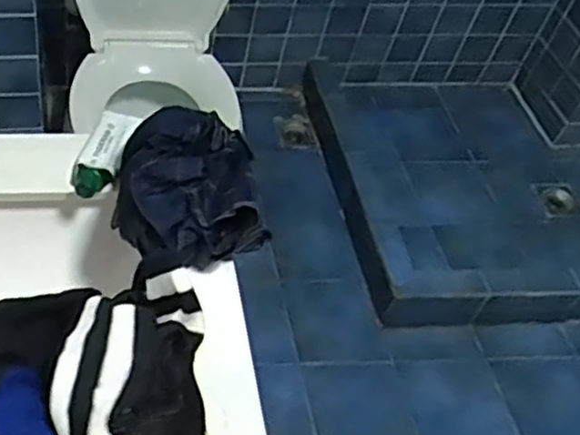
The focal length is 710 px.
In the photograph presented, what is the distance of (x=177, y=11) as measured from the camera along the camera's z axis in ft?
4.917

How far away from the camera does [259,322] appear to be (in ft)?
5.134

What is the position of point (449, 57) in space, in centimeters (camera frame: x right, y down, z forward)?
(42.6, -45.6, 213.3)

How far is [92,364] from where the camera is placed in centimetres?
34.3

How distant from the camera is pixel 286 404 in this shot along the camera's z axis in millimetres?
1510

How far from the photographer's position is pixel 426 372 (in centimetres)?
163.8

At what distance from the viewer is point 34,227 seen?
71.0 cm

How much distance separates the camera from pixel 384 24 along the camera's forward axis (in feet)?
6.594

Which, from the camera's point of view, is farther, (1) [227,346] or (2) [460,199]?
(2) [460,199]

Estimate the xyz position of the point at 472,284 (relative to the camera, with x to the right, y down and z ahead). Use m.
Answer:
(0.357, 0.129, 1.673)

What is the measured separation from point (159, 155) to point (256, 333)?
946mm

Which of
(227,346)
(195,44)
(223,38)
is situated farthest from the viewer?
(223,38)

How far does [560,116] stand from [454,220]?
0.491 m

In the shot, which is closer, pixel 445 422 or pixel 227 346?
pixel 227 346

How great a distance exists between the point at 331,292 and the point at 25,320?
1290 millimetres

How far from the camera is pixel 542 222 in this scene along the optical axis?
6.605 feet

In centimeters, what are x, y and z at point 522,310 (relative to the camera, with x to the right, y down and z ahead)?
(46.2, 18.4, 172.3)

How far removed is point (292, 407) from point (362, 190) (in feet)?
1.780

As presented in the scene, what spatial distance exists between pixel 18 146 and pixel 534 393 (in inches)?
50.83

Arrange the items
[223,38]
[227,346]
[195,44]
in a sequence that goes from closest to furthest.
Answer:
[227,346], [195,44], [223,38]

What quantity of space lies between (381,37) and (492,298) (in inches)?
30.43

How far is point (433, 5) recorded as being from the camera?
1.997 metres
